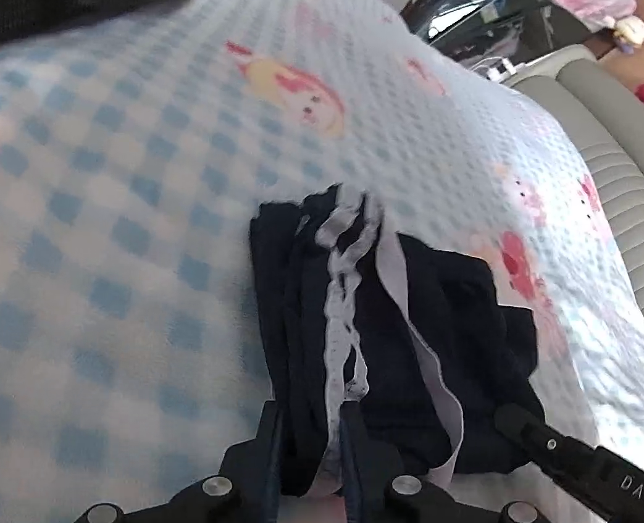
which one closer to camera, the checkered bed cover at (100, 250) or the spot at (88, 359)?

spot at (88, 359)

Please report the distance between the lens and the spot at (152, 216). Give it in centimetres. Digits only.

14.2

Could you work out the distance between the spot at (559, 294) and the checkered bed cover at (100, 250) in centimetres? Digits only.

55.1

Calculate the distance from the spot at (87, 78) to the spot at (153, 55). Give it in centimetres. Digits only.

7.6

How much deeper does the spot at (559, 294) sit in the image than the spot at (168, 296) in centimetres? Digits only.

34.3

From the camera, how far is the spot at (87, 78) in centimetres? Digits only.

15.3

